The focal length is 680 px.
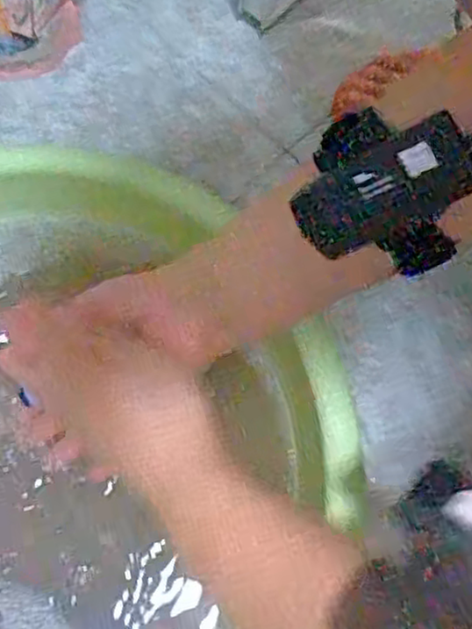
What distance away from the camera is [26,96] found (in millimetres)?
539

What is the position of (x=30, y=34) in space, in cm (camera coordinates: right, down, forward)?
(-16.7, -22.6, 51.3)

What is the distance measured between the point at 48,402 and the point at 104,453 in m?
0.046

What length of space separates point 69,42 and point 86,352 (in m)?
0.277

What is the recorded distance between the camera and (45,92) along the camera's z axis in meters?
0.541

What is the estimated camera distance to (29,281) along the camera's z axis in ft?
1.404

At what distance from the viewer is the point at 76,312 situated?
42.8 cm

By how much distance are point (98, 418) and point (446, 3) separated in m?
0.464

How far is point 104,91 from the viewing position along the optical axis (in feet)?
1.790

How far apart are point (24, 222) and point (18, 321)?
6.5 centimetres

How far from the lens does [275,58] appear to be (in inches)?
22.43

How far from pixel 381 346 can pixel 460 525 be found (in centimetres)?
24.8

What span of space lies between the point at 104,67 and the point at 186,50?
73mm

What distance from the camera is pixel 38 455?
39.6cm

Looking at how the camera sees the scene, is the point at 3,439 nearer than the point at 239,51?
Yes

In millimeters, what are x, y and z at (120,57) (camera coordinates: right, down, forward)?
(-99, -220, 548)

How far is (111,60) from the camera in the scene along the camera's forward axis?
547mm

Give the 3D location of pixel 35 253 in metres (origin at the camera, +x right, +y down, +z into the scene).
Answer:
(-0.131, -0.040, 0.431)

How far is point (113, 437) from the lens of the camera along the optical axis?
39.9 cm
